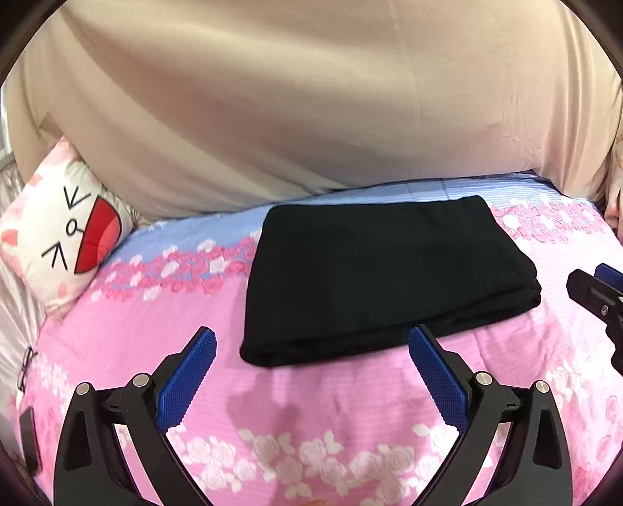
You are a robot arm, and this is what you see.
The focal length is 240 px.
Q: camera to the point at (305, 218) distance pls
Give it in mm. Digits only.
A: 292
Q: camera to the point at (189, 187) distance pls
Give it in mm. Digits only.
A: 399
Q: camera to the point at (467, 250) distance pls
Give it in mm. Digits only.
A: 211
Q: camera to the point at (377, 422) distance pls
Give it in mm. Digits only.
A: 153
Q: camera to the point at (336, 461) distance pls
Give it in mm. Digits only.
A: 134
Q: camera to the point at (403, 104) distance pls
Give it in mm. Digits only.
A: 239
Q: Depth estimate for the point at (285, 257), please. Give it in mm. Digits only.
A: 256
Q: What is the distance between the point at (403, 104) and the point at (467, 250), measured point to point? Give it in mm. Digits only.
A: 191
